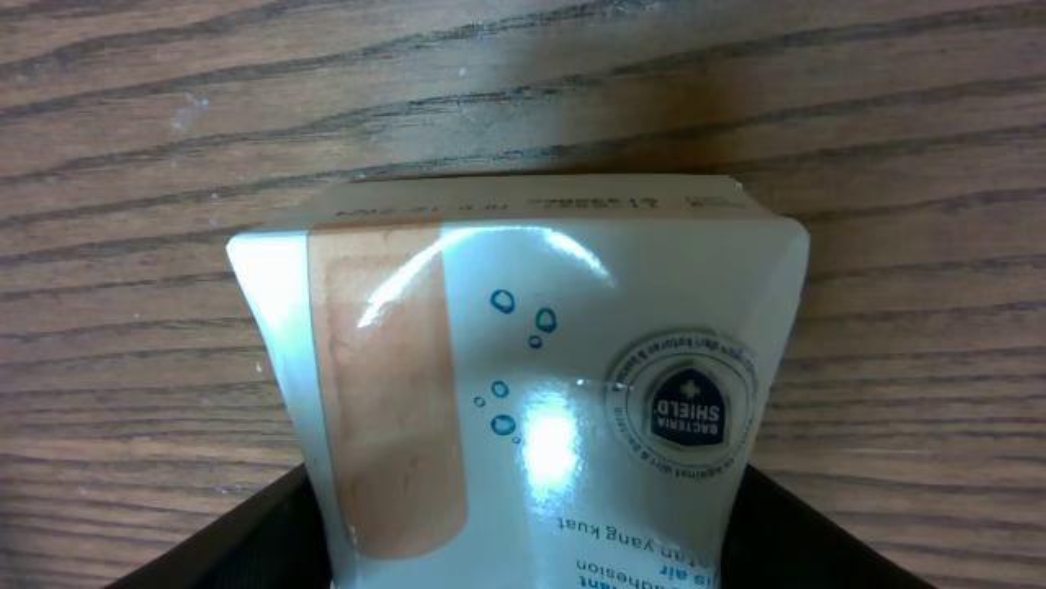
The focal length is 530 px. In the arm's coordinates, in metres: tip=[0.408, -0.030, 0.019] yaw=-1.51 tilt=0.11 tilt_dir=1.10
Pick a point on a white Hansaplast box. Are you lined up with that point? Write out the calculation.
White Hansaplast box: at (525, 326)
Where the gripper would land: (517, 487)
Error right in the image ≈ 0.002 m
Error up in the image ≈ 0.040 m
Image right, in the arm's axes = (cos(yaw), sin(yaw)) = (cos(-1.51), sin(-1.51)) = (0.061, -0.998)
Image up, in the arm's axes = (-sin(yaw), cos(yaw)) = (0.998, 0.061)
Move = error right × image right + error up × image up = 0.002 × (0.061, -0.998) + 0.040 × (0.998, 0.061) = (0.040, 0.000) m
Target = tip + move = (0.408, -0.030) + (0.040, 0.000) = (0.448, -0.030) m
Distance to move = √(0.040² + 0.000²) = 0.040 m
Lined up (within 0.02 m)? 0.040 ≥ 0.02, so no
